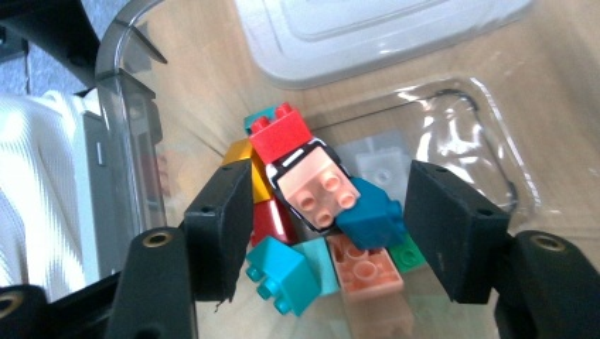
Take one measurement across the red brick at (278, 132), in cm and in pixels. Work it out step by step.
Actual span ≈ 3.2 cm
Edge pixels: (254, 148), (302, 118)
Apparent span = √((302 - 254)² + (148 - 118)²) = 57 px
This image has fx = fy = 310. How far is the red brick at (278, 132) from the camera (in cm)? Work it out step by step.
Depth = focal length × actual span / apparent span = 310 × 3.2 / 57 = 17.4 cm
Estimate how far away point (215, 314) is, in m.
0.210
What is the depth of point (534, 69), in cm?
23.7
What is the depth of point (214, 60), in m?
0.261
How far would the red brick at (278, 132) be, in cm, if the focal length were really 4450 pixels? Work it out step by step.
Depth = focal length × actual span / apparent span = 4450 × 3.2 / 57 = 249.8 cm
